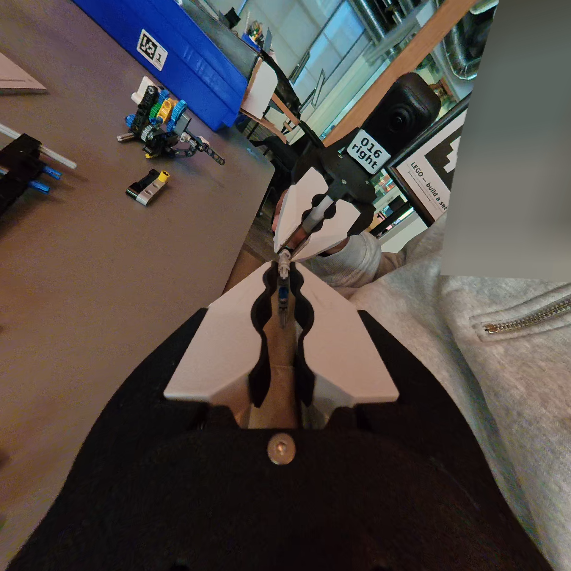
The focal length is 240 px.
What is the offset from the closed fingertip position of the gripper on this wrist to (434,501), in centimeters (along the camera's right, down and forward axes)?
(2.7, 5.3, -10.9)

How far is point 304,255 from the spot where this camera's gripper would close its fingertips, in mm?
30

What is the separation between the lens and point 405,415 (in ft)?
0.197

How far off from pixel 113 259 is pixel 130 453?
0.136 m

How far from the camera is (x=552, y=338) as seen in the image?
0.159 meters

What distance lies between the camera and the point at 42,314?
0.111m

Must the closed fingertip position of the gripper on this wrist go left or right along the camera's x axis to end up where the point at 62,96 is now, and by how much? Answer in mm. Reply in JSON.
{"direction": "left", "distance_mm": 196}

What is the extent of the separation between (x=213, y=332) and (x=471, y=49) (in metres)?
4.651

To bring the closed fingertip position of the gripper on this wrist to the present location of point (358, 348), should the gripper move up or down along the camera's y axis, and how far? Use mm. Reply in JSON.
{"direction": "down", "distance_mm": 35}

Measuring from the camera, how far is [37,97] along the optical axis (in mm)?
190

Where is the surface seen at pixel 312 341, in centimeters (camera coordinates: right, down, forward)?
(0.9, 1.9, 8.0)

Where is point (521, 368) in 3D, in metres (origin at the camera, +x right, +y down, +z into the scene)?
(0.154, 0.054, 0.156)

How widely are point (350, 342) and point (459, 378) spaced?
6.38 inches

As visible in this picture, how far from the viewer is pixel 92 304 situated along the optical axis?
12.8 cm

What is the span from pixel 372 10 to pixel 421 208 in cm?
589.7

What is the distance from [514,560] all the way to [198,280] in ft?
0.638

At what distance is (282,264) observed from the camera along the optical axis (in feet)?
0.462

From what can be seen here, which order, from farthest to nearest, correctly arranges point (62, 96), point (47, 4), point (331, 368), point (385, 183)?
point (385, 183) > point (47, 4) > point (62, 96) > point (331, 368)

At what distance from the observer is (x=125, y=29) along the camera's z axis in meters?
0.366

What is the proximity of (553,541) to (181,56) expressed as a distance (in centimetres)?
62.5

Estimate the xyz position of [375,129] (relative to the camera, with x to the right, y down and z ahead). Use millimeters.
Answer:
(83, -143, 221)

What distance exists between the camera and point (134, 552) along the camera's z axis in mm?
38

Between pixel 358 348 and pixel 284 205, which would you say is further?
pixel 284 205

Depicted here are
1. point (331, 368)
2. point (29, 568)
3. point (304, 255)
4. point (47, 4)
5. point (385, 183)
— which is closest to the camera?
point (29, 568)

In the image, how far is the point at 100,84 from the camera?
268 millimetres

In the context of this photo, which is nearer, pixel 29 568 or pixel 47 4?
pixel 29 568

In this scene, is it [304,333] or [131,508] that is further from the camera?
[304,333]
